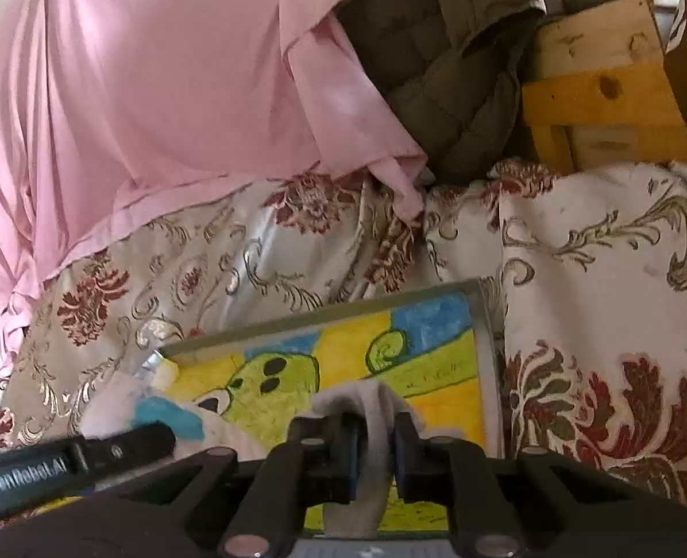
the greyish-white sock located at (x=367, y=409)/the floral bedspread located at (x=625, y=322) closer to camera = greyish-white sock
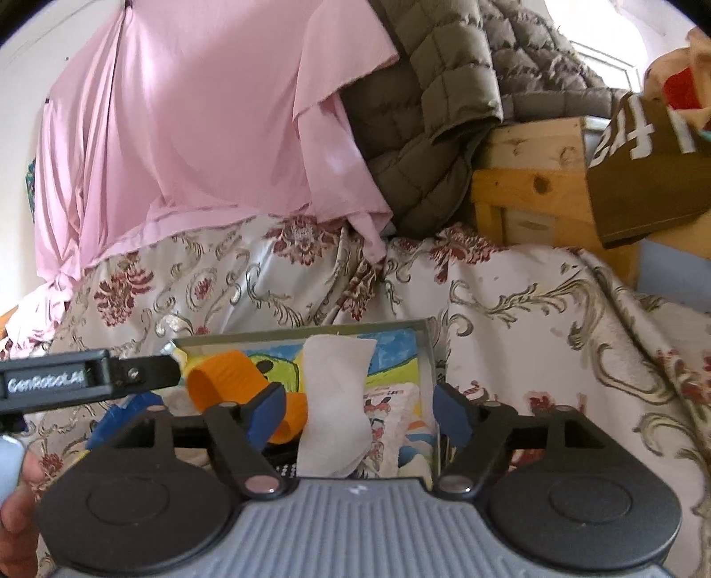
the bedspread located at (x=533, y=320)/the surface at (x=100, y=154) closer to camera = bedspread located at (x=533, y=320)
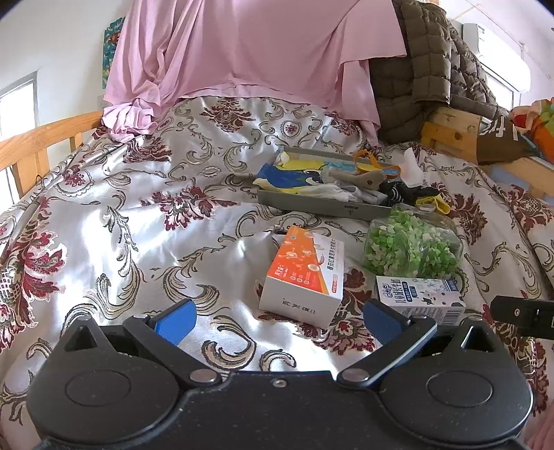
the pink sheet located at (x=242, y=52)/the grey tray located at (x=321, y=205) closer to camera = grey tray
